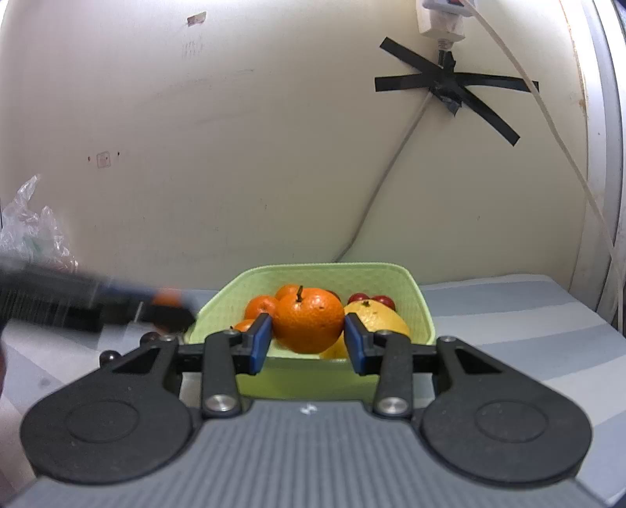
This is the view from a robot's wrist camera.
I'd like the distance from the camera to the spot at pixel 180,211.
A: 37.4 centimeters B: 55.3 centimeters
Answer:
A
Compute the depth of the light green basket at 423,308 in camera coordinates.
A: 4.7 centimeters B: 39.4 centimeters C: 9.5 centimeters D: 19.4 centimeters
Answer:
D
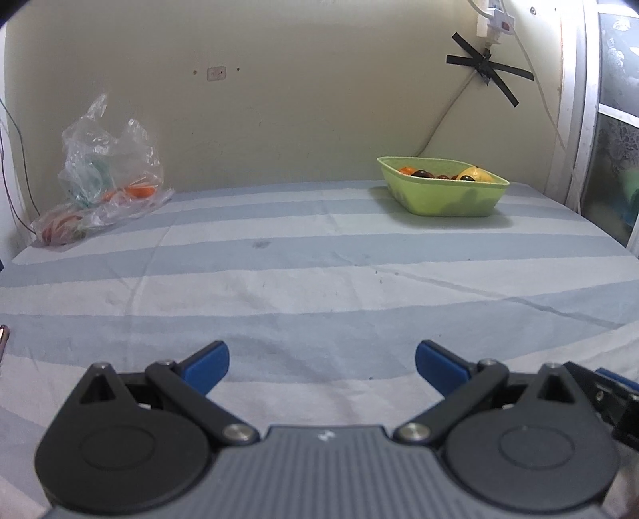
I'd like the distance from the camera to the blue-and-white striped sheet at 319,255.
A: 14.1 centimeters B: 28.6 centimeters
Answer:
B
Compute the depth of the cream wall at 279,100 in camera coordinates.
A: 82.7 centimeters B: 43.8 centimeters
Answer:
B
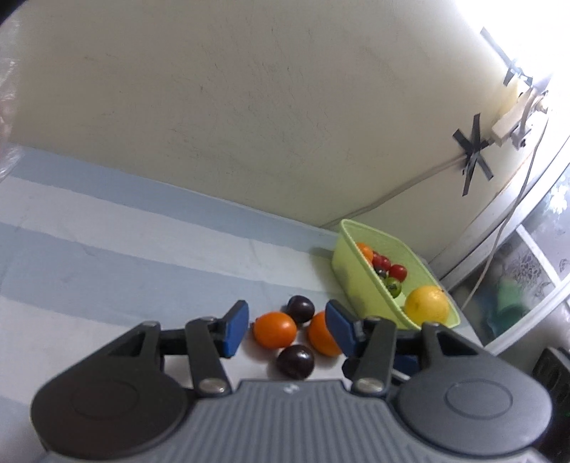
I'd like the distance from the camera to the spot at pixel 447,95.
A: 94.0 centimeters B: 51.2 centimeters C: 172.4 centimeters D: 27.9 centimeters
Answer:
D
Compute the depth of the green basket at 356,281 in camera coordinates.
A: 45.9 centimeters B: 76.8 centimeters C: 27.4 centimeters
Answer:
C
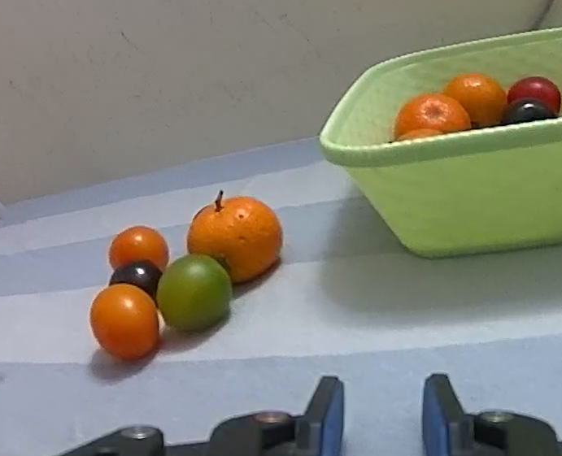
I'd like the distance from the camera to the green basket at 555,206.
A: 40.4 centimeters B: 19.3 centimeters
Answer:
B
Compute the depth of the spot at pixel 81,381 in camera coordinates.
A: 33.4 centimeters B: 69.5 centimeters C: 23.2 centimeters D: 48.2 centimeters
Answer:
C
